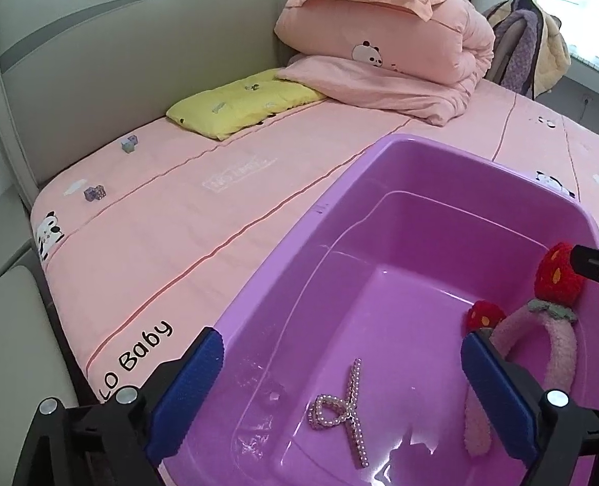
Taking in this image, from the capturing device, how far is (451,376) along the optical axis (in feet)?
0.991

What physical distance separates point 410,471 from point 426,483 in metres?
0.022

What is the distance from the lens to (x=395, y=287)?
39.7 centimetres

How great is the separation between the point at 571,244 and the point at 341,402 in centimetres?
29.2

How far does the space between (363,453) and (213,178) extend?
51.3cm

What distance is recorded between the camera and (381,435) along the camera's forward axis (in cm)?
26.4

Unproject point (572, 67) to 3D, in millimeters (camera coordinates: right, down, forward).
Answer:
(1920, -1320, 1353)

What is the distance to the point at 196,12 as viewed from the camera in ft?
2.192

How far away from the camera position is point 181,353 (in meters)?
0.333

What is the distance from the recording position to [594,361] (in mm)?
143

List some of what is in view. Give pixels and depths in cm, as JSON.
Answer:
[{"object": "purple plastic tub", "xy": [292, 240], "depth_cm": 19.9}, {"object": "pearl hair clip", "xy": [343, 410], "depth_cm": 28.0}]

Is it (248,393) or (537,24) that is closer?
(248,393)

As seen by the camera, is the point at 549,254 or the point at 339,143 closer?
the point at 549,254

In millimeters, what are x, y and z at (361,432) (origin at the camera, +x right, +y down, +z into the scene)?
(54, 186, 263)

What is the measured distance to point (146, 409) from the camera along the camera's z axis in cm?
6.8

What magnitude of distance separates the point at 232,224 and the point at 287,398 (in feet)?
0.985

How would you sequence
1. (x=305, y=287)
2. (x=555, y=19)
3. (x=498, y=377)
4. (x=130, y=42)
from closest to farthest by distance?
(x=498, y=377) → (x=305, y=287) → (x=130, y=42) → (x=555, y=19)

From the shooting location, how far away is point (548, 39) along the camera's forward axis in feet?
3.347
